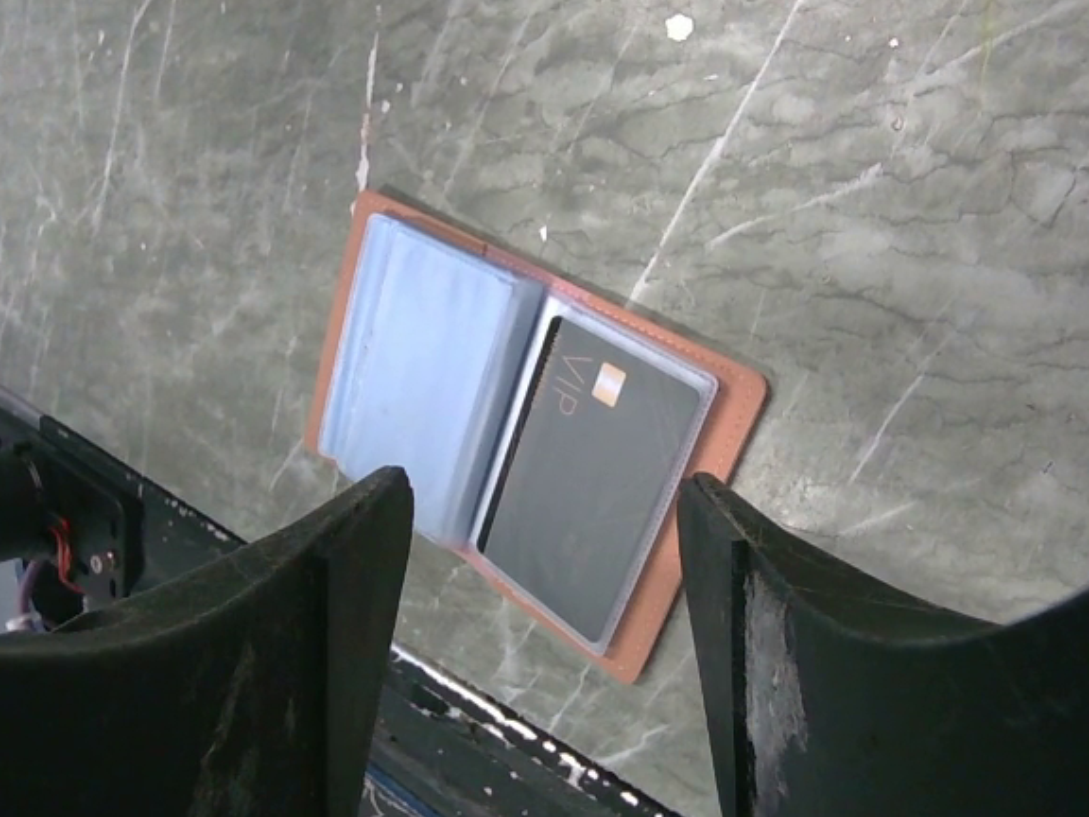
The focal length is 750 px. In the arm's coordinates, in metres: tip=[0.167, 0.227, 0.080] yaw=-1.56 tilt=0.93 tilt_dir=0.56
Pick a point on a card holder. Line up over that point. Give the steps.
Card holder: pixel (441, 316)
Going straight down, the gripper lands at: (692, 434)
Error right in the image ≈ -0.086 m
Error up in the image ≈ 0.030 m
Image right, in the arm's axes = (cos(yaw), sin(yaw)) = (cos(-1.56), sin(-1.56)) = (0.011, -1.000)
Image up, in the arm's axes = (-sin(yaw), cos(yaw)) = (1.000, 0.011)
Move = error right × image right + error up × image up = -0.086 × (0.011, -1.000) + 0.030 × (1.000, 0.011) = (0.029, 0.086) m
Goal = tip + move = (0.167, 0.227) + (0.029, 0.086) = (0.196, 0.313) m
Length of the move = √(0.029² + 0.086²) = 0.091 m
Already lined up (within 0.02 m)? 0.091 ≥ 0.02, so no
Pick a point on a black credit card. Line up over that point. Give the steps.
Black credit card: pixel (602, 439)
Going straight down, the gripper lands at: (692, 434)
Error right in the image ≈ -0.028 m
Error up in the image ≈ -0.005 m
Image right, in the arm's axes = (cos(yaw), sin(yaw)) = (cos(-1.56), sin(-1.56)) = (0.011, -1.000)
Image up, in the arm's axes = (-sin(yaw), cos(yaw)) = (1.000, 0.011)
Move = error right × image right + error up × image up = -0.028 × (0.011, -1.000) + (-0.005) × (1.000, 0.011) = (-0.005, 0.028) m
Goal = tip + move = (0.167, 0.227) + (-0.005, 0.028) = (0.162, 0.255) m
Length of the move = √((-0.005)² + 0.028²) = 0.028 m
Already lined up (within 0.02 m)? 0.028 ≥ 0.02, so no
